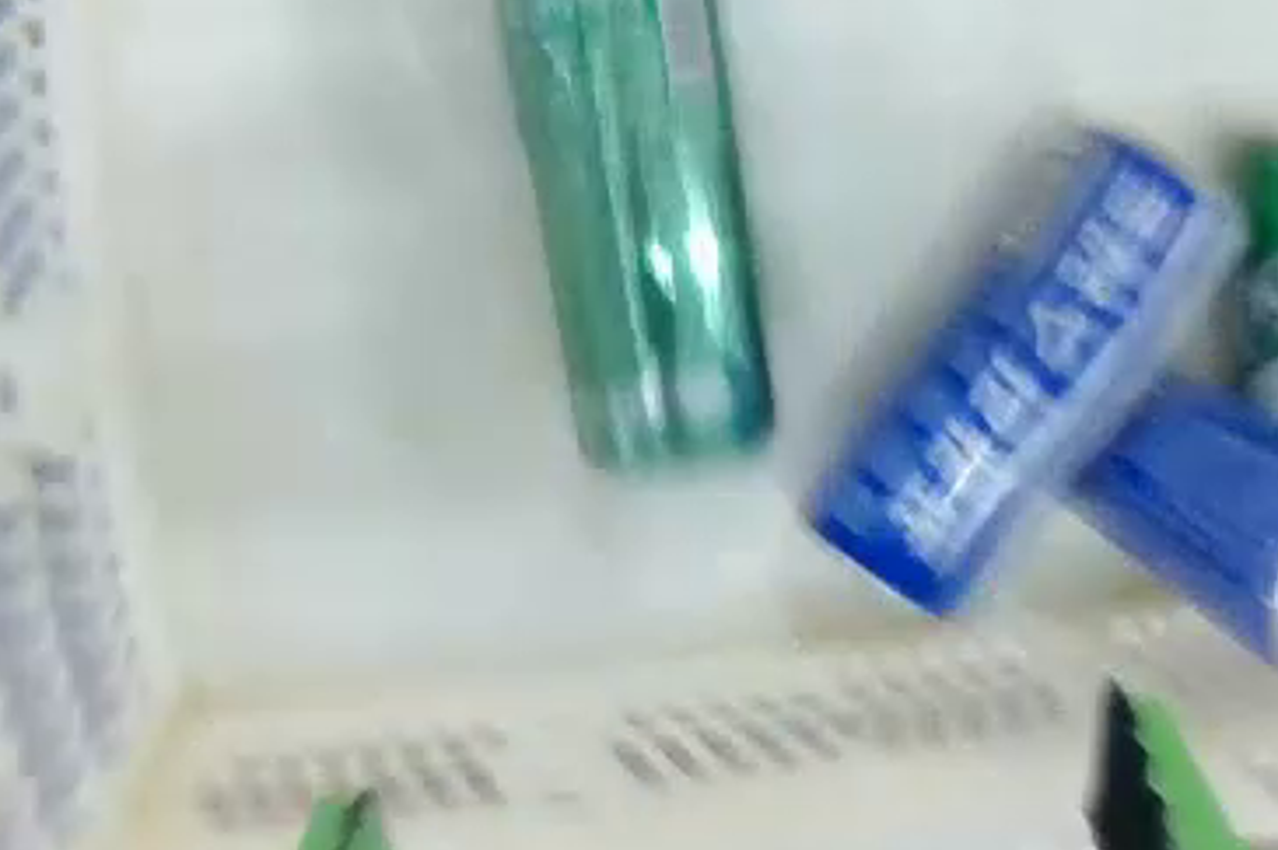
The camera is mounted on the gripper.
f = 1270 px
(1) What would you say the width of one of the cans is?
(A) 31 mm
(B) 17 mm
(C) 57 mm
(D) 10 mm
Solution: C
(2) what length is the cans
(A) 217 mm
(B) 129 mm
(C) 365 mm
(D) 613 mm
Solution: B
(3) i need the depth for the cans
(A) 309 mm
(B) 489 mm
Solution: A
